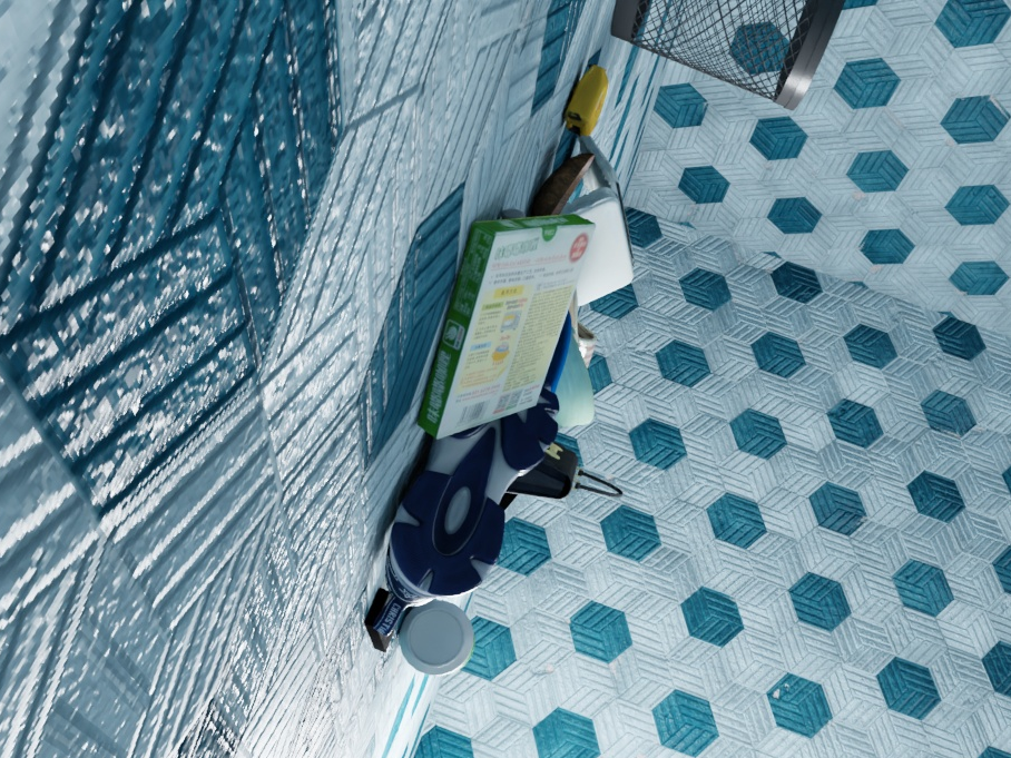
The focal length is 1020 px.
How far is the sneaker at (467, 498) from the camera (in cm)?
88.2
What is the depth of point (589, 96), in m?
1.008
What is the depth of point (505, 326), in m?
0.775
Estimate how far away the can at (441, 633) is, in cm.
125.1
